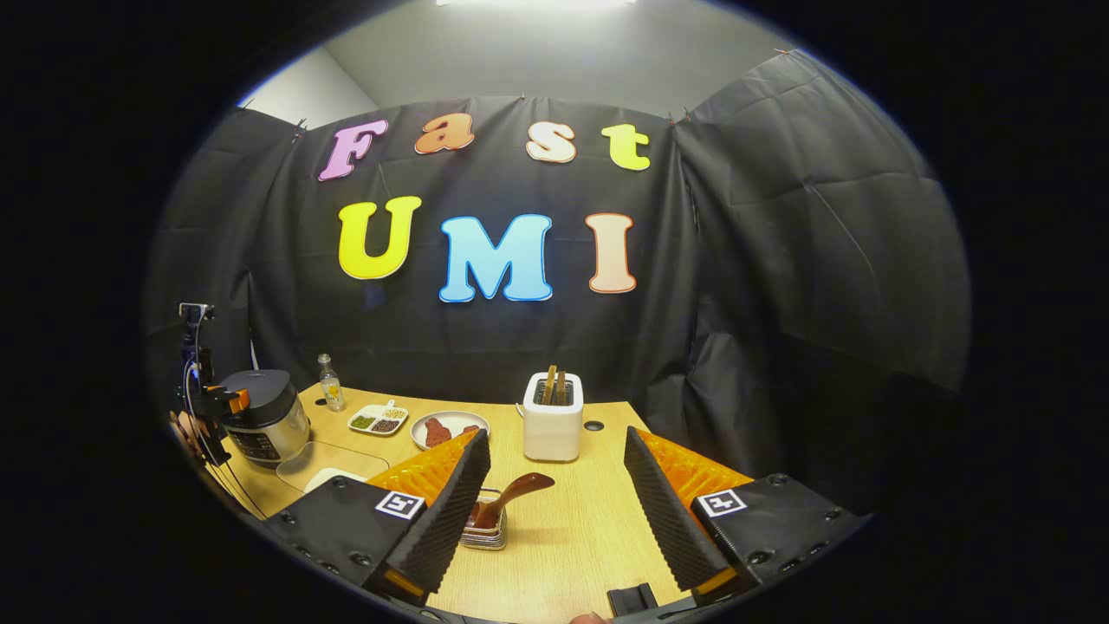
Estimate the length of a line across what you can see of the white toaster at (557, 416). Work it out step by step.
Actual size: about 12.2 cm
Edge pixels: (521, 415), (582, 417)
Size in pixels = sqrt((582 - 521)^2 + (417 - 415)^2) = 61 px
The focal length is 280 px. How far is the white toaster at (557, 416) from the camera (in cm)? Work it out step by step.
Distance from the camera = focal length * actual size / size in pixels = 280 * 12.2 / 61 = 56.0 cm
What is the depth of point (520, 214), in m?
0.833
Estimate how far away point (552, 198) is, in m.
0.840
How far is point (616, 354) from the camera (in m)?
0.931
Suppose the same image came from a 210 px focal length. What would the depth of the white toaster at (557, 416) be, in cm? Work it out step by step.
Distance from the camera = focal length * actual size / size in pixels = 210 * 12.2 / 61 = 42.0 cm
